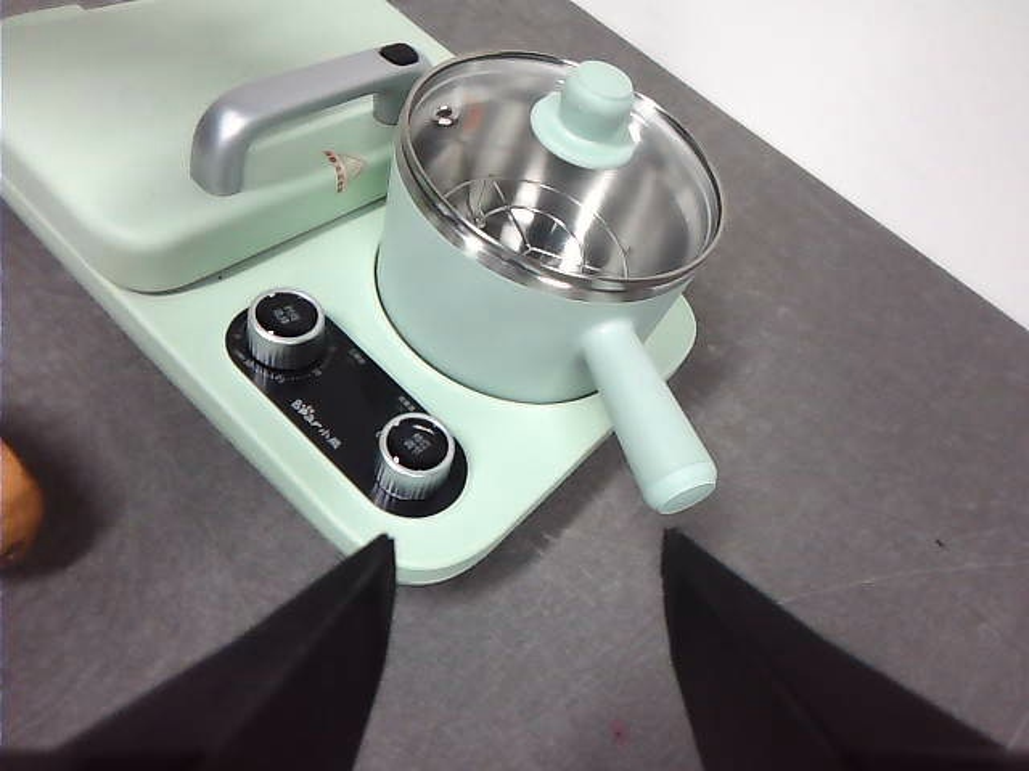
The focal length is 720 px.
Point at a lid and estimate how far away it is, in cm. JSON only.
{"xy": [505, 153], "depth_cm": 37.3}
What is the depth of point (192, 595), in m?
0.321
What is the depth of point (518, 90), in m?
0.364
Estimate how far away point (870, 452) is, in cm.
50.0
